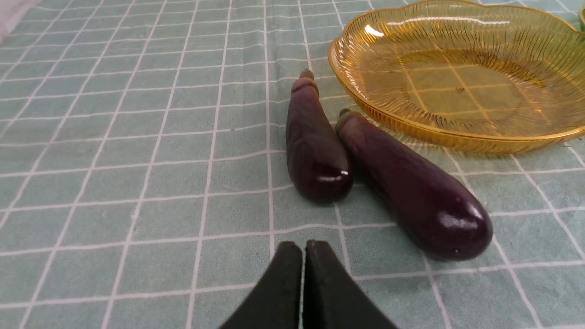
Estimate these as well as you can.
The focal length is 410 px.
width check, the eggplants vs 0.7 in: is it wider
Yes
